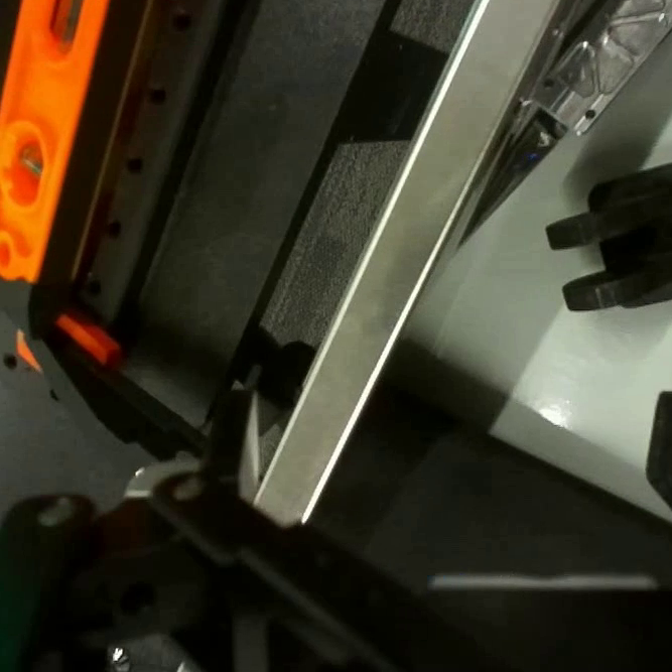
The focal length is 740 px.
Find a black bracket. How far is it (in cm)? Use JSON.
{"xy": [643, 220], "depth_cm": 21.4}
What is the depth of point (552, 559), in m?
0.239
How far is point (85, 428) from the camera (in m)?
0.257
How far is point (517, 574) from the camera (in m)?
0.242
